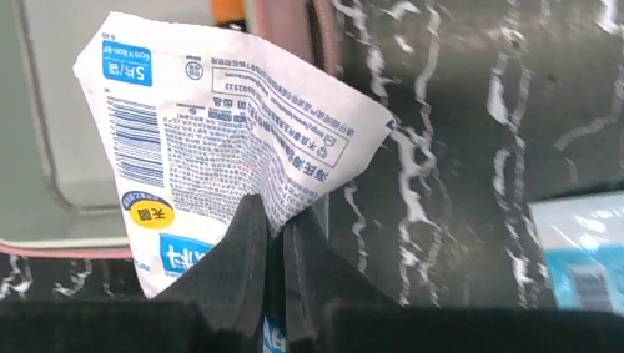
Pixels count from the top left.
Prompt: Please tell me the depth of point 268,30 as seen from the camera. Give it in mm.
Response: It's 261 mm away.

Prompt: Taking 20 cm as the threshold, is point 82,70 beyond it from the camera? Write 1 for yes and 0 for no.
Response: 0

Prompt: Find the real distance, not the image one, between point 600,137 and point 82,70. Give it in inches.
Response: I get 10.9 in.

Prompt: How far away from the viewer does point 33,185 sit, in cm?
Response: 38.7 cm or so.

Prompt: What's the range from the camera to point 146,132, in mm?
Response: 148 mm, roughly.

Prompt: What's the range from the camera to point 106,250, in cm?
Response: Around 31.3 cm.

